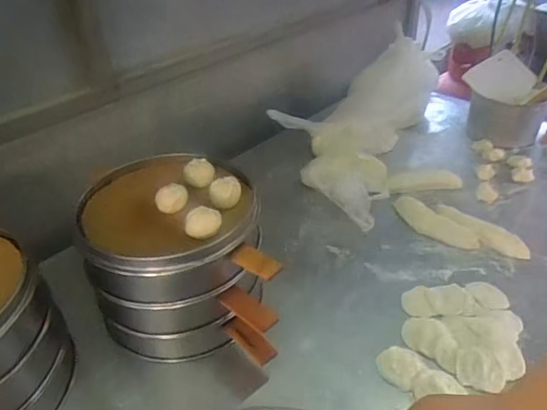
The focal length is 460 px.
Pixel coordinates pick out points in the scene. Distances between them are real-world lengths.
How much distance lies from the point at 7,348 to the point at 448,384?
1.765 feet

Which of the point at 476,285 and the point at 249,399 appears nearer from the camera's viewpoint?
the point at 249,399

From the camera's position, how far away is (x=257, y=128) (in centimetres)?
103.7

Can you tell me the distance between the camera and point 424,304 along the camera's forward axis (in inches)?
27.37

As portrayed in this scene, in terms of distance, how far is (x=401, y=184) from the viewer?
912 millimetres

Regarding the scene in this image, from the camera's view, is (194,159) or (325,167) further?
(325,167)

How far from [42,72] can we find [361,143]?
2.212ft

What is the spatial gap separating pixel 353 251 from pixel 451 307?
183mm

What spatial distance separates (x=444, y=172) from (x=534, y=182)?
0.584 feet

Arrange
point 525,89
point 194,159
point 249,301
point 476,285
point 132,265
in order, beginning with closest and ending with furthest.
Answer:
point 132,265, point 249,301, point 194,159, point 476,285, point 525,89

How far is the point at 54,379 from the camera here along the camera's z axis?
57.3 cm

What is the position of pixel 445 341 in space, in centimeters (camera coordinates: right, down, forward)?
(23.4, 18.6, 63.1)

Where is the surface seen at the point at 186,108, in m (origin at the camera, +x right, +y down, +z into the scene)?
(-0.182, -0.201, 0.969)

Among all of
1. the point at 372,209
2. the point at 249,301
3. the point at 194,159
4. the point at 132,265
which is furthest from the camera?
the point at 372,209

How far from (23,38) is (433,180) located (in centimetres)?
79.9

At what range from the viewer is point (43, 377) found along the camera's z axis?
56.8 centimetres

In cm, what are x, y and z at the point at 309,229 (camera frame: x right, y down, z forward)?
(6.5, 4.5, 84.3)

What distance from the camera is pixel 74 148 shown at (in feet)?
2.538

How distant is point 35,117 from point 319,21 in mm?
705

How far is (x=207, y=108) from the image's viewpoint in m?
0.978

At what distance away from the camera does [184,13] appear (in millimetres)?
897

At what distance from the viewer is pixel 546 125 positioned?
42.15 inches

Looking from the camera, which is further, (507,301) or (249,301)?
(507,301)
